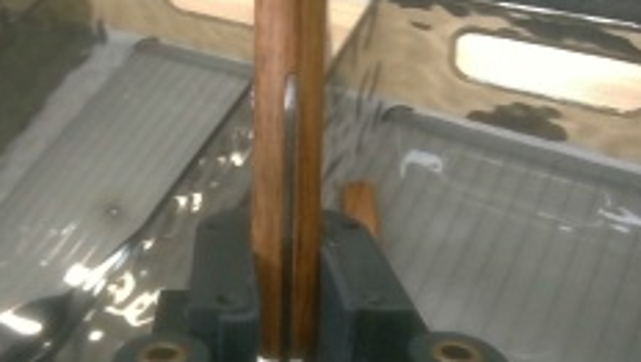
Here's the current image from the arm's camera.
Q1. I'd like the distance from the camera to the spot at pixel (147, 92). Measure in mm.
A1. Maybe 375 mm.

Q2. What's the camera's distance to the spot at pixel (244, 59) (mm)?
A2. Depth: 378 mm.

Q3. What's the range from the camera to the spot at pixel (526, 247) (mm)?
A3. Close to 289 mm.

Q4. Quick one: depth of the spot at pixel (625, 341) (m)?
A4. Around 0.259 m.

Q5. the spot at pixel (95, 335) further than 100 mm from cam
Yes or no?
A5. yes

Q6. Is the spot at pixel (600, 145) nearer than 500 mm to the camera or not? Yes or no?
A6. yes

